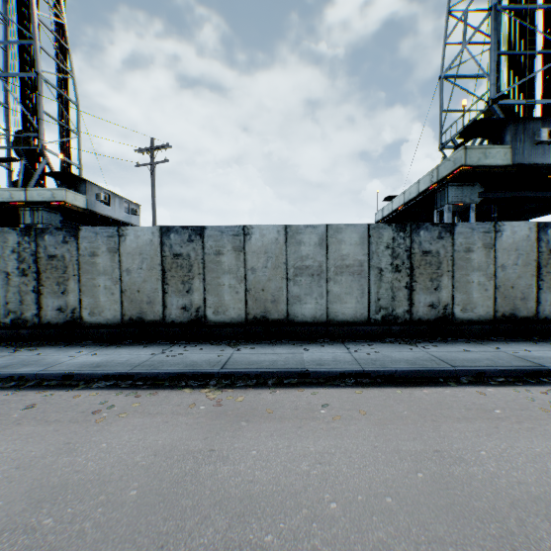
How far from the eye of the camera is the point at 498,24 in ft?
70.6

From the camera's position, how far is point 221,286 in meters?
9.44

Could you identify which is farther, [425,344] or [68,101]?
[68,101]

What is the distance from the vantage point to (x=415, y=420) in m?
4.36

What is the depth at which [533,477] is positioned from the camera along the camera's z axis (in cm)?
303

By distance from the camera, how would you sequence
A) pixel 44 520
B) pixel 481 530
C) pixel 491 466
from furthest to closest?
1. pixel 491 466
2. pixel 44 520
3. pixel 481 530

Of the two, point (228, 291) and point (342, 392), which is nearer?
point (342, 392)

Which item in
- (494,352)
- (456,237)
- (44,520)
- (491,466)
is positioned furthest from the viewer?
(456,237)

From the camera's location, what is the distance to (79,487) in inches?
125

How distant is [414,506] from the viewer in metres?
2.69

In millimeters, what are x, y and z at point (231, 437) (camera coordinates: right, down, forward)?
(-559, 2123, 4058)

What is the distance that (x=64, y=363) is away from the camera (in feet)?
23.9

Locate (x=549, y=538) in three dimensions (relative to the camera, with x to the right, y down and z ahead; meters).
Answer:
(2.16, 2.07, 2.29)

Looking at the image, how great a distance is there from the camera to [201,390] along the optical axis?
231 inches

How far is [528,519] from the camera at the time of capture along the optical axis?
8.16 ft

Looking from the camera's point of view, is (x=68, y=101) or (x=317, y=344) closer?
(x=317, y=344)

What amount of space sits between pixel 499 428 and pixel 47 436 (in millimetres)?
6053

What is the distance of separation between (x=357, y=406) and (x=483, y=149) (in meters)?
12.5

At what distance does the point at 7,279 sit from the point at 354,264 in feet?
33.8

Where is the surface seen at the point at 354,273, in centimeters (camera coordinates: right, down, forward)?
(235, -4, 922)

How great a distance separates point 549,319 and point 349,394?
25.0 feet

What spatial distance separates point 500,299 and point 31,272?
13.9m

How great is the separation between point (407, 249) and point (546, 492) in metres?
7.06
